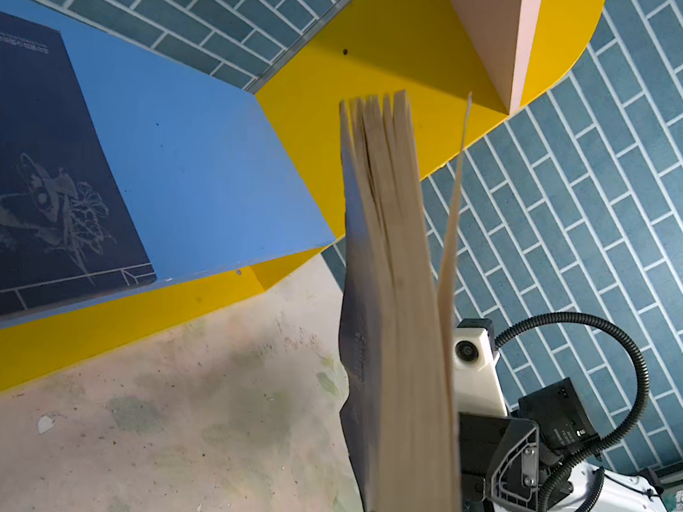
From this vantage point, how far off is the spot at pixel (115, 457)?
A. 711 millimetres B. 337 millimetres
B.
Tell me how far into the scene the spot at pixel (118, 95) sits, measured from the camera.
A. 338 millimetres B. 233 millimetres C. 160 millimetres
A.
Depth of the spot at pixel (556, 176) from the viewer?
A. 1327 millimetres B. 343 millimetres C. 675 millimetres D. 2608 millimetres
C.
